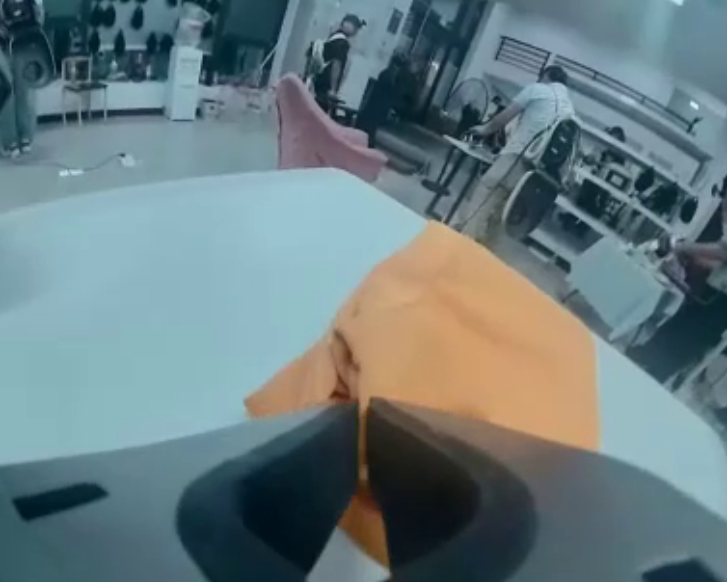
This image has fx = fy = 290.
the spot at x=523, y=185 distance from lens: 1.5m
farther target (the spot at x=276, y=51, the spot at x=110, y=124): The spot at x=276, y=51
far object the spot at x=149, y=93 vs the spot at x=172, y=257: The spot at x=149, y=93
